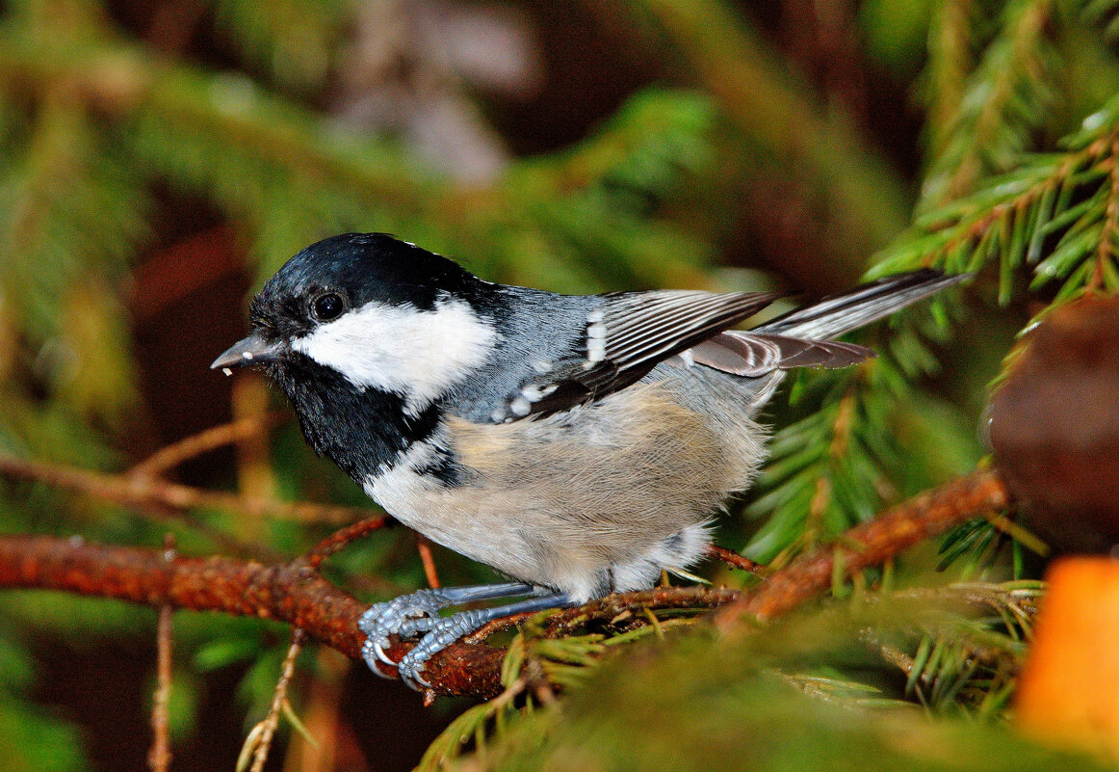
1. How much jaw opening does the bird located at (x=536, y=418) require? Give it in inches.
approximately 1.8 inches
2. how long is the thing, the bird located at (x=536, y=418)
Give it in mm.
approximately 105 millimetres
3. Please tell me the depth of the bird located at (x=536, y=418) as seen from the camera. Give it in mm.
approximately 186 millimetres
